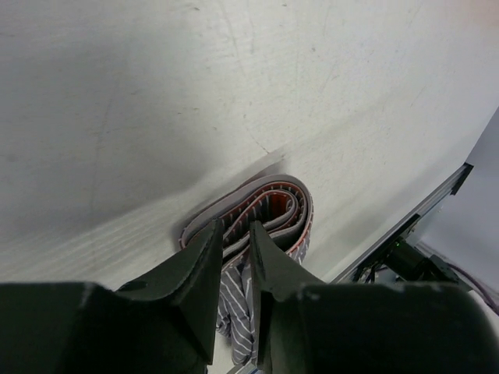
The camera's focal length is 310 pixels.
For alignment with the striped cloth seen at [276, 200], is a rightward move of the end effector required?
Yes
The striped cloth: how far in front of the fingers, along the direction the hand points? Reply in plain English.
Measured along the approach axis, the fingertips are short of the striped cloth by 37 mm.
